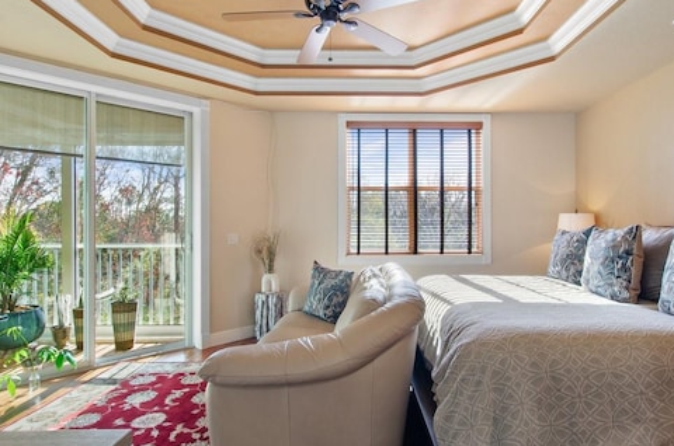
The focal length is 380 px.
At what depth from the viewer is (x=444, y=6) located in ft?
8.69

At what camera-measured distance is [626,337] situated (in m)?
1.41

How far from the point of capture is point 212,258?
3.95m

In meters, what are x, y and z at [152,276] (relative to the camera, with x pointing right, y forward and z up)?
(-1.77, 3.77, -0.53)

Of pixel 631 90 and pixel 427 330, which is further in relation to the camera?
pixel 631 90

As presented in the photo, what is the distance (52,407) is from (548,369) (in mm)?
3063

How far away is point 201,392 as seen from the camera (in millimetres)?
2806

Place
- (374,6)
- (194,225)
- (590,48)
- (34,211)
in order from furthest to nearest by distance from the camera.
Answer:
(194,225) → (34,211) → (590,48) → (374,6)

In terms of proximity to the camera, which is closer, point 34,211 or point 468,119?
point 34,211

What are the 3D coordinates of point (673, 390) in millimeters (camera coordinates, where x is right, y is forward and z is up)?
(1240, 1315, -619)

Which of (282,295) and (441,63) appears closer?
(441,63)

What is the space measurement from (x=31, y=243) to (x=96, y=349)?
1.06 m

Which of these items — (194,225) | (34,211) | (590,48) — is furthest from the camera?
(194,225)

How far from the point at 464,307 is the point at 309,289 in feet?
4.89

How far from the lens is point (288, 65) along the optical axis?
3.44m

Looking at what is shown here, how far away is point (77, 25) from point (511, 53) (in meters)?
3.13

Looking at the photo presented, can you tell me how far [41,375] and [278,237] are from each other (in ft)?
7.60

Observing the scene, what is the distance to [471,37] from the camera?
2957 millimetres

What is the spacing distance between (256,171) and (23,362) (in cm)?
253

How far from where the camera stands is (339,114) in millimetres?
4307

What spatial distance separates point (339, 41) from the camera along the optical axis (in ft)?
10.5

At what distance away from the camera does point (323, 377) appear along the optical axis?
1564 millimetres

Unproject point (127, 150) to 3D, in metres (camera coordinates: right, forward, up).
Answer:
(-1.91, 3.61, 0.66)
